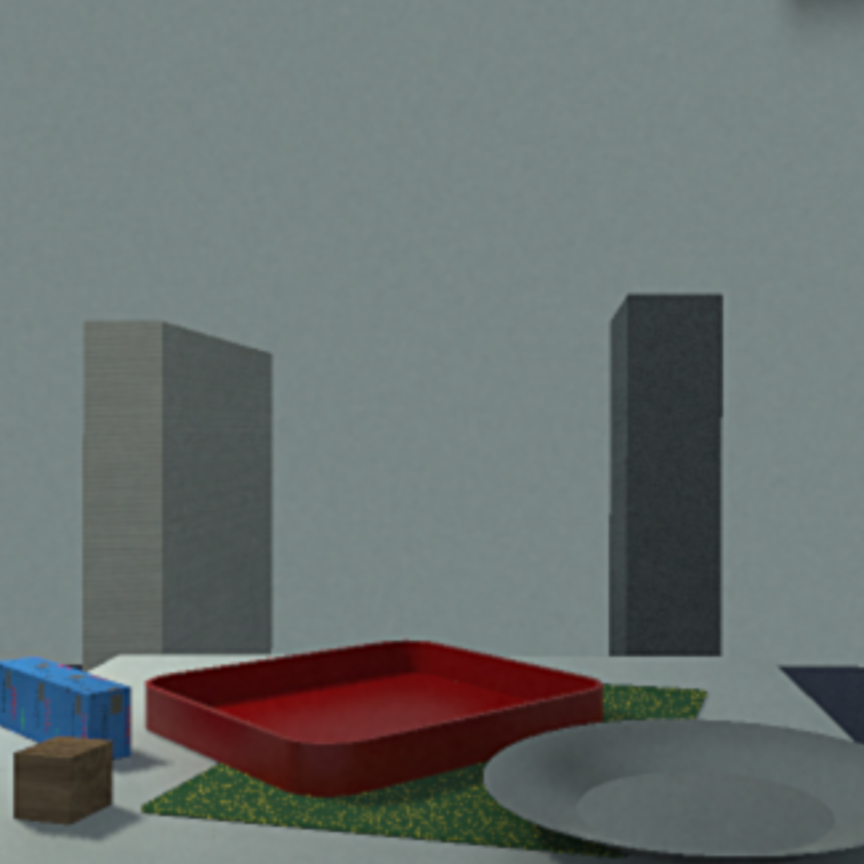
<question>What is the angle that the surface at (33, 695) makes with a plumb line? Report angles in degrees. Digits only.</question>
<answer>0</answer>
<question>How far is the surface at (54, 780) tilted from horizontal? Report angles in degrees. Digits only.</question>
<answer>90</answer>
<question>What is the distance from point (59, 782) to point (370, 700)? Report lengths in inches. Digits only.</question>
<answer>11.4</answer>
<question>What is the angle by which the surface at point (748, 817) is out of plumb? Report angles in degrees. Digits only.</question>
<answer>90</answer>
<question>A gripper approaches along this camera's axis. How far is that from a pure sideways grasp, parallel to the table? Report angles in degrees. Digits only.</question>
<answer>0</answer>
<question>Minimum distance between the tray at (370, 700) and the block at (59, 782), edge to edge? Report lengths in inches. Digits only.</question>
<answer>3.1</answer>
